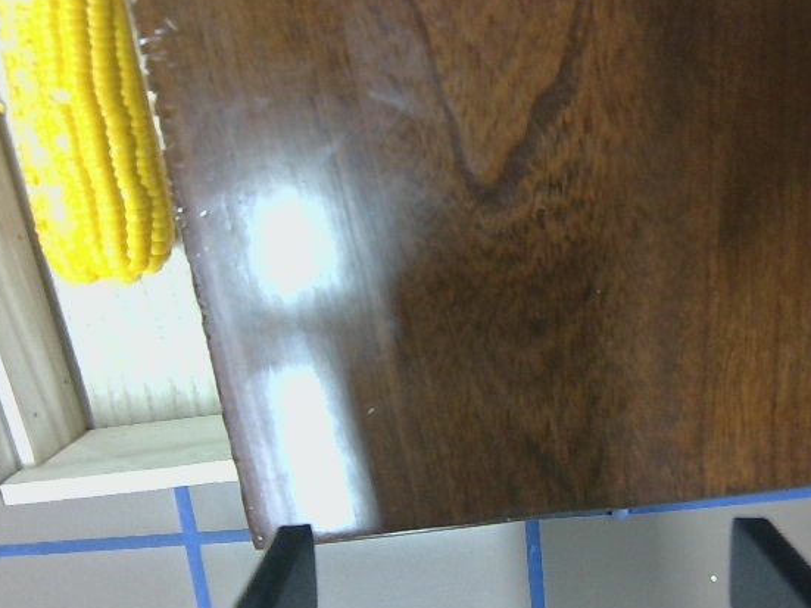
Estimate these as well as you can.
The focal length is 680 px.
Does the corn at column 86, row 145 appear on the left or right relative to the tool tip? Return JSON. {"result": "left"}
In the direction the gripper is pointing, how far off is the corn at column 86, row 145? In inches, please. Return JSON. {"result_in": 4}
